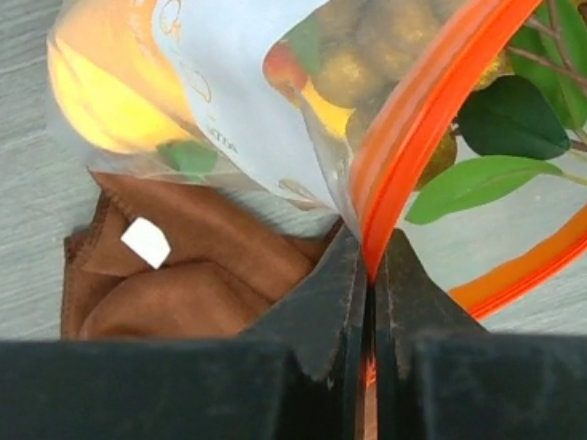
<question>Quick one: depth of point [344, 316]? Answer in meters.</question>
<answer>0.092 meters</answer>
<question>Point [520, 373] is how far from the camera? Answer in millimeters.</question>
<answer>33 millimeters</answer>
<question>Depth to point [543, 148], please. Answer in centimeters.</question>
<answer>17.0 centimeters</answer>
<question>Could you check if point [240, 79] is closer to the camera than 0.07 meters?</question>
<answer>no</answer>
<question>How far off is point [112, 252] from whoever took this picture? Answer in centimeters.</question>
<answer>34.4 centimeters</answer>
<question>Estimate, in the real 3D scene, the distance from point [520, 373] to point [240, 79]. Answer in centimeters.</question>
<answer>12.7 centimeters</answer>
